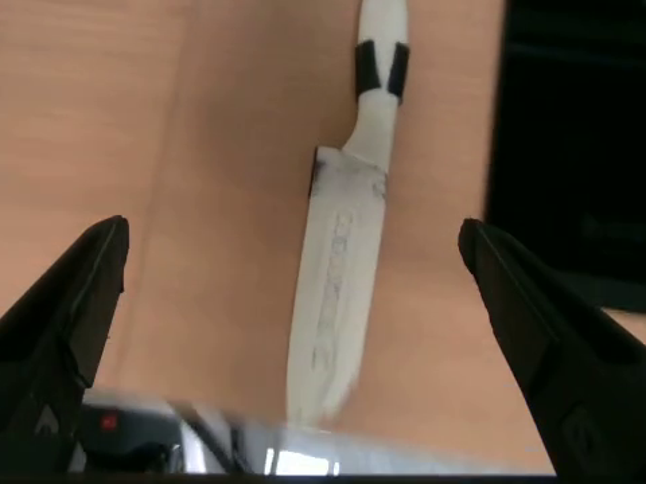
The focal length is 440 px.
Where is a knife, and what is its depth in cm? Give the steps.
Location: (349, 249)
Edge pixels: (309, 206), (384, 217)
Size in the image = sqrt((384 - 309)^2 + (217 - 206)^2) = 76 px
Physical size: about 5.0 cm
Distance from the camera = focal length * physical size / size in the image = 440 * 5.0 / 76 = 28.9 cm
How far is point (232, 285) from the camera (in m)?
0.29
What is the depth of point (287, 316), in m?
0.29
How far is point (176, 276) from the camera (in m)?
0.29
